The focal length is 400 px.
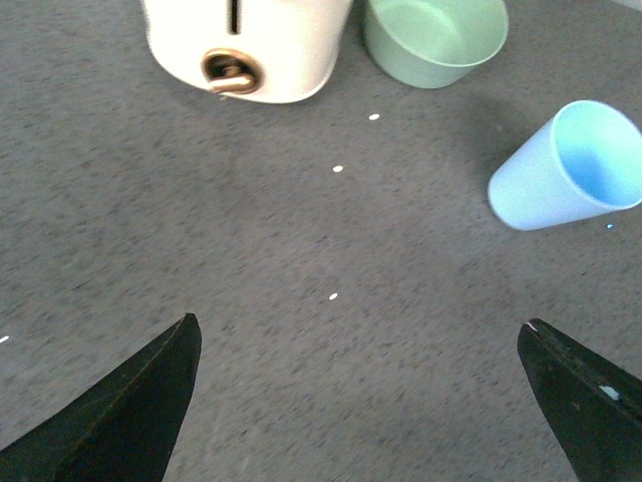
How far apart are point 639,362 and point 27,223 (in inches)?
17.83

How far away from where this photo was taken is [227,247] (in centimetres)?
27.1

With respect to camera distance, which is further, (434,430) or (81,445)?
(434,430)

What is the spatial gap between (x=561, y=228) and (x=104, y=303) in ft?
1.165

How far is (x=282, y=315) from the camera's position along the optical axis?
266mm

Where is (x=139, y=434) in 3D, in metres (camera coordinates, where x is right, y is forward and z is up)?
(-0.034, 0.074, -0.035)

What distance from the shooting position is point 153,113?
11.27 inches

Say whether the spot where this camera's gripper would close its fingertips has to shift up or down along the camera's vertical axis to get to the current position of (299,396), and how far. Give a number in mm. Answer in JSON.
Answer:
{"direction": "down", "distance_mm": 73}

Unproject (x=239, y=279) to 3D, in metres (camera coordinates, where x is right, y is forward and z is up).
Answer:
(-0.054, 0.266, -0.022)

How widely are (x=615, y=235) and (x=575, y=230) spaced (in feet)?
0.138

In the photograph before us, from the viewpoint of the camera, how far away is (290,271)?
0.276 metres

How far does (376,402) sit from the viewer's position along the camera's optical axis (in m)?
0.264

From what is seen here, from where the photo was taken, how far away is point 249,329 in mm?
259

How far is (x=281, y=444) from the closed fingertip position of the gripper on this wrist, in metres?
0.176

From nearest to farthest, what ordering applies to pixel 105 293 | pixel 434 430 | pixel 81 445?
1. pixel 81 445
2. pixel 105 293
3. pixel 434 430

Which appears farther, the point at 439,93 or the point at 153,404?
the point at 439,93

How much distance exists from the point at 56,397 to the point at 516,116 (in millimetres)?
412

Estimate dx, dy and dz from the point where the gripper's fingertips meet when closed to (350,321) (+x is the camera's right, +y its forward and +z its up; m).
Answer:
(0.012, 0.173, -0.030)

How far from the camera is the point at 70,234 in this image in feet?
0.822

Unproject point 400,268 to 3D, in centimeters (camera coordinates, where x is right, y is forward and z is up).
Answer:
(5.9, 29.5, -1.6)

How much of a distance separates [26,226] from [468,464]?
324 millimetres

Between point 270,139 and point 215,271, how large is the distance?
10.9 cm

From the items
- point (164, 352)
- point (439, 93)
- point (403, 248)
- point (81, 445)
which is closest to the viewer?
point (81, 445)

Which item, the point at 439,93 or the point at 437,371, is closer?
the point at 437,371

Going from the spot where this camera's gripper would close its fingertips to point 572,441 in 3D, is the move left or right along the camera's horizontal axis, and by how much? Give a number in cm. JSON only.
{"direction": "right", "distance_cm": 4.4}

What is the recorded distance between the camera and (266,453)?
0.788ft

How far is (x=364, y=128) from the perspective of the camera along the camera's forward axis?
0.323 meters
